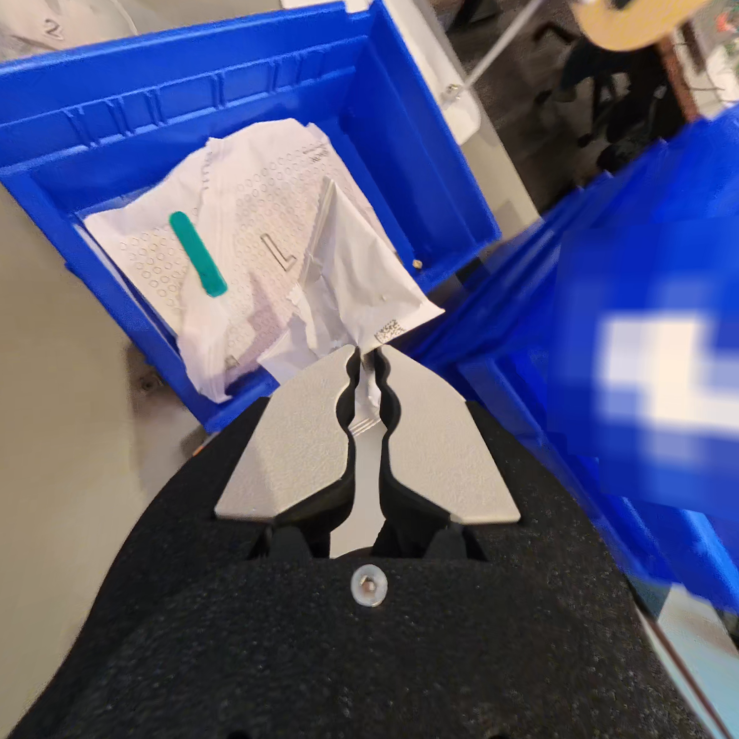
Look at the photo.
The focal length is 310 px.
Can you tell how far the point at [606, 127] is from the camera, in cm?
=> about 172.2 centimeters
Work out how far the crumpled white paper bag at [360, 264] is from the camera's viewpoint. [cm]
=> about 12.6 centimeters
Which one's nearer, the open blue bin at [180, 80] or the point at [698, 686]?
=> the open blue bin at [180, 80]
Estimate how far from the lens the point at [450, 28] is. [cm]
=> about 147.4 centimeters
